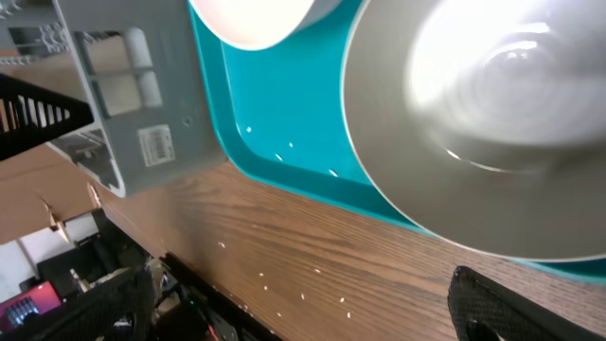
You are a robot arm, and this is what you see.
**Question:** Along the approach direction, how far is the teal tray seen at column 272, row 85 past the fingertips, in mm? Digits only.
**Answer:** 167

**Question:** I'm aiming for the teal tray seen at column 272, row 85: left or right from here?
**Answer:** left

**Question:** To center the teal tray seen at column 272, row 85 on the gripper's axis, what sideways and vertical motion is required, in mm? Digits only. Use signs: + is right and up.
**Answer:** (-23, 32)

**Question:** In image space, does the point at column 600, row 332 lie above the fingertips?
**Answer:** no

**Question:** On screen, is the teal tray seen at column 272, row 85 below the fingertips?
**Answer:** no

